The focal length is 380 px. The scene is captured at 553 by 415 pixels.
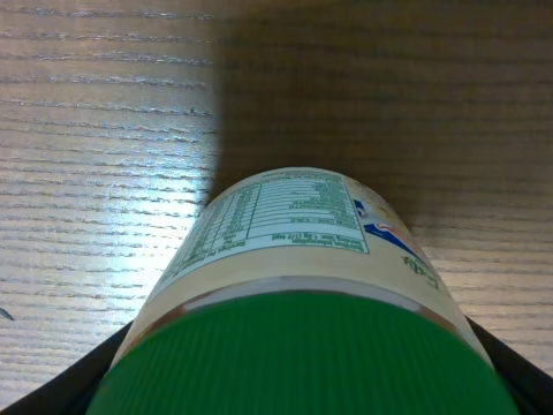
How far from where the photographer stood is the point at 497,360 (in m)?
0.061

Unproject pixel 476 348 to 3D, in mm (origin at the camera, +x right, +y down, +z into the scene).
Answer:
(33, 23, 59)

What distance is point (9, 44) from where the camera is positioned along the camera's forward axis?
9.8 centimetres

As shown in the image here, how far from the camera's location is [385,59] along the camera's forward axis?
0.308 ft

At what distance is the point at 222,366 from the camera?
0.046 m

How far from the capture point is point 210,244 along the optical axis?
0.234 feet

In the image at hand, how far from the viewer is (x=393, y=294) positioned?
57mm

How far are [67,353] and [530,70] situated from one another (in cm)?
16.9

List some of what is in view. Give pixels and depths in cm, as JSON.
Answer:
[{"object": "cream nutrition label", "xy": [286, 225], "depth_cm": 7.0}, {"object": "green ribbed lid", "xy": [296, 357], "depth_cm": 4.6}]

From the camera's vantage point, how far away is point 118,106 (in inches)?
4.06

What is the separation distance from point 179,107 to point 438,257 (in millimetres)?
88

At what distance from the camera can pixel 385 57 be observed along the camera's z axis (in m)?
0.094

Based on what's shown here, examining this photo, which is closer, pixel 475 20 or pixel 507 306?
pixel 475 20

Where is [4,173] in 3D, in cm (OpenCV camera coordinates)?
(-7.9, -1.0, 11.1)

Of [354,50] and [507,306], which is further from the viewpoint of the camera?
[507,306]
